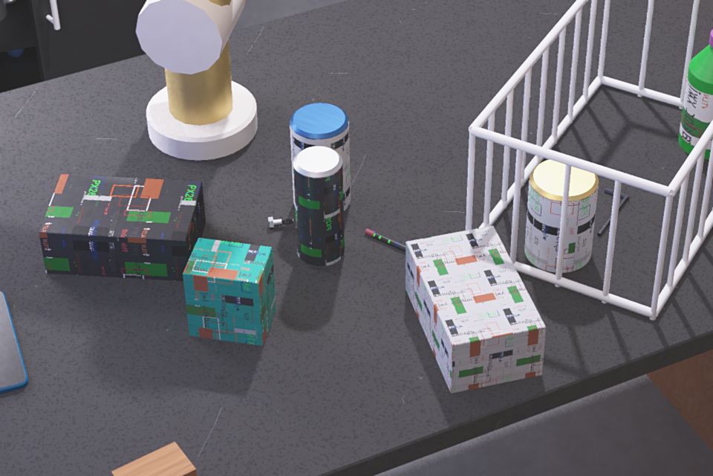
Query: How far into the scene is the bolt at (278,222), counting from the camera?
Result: Close to 1.87 m.
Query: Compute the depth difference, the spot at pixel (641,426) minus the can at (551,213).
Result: Approximately 0.94 m.
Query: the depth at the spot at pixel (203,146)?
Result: Close to 1.96 m.
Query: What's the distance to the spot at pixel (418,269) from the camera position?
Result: Roughly 1.72 m.
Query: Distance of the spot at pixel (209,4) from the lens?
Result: It's roughly 1.85 m from the lens.
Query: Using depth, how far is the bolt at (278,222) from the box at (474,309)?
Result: approx 0.30 m
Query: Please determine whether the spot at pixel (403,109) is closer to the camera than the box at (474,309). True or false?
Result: False
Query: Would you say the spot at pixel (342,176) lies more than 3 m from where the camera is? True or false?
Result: False
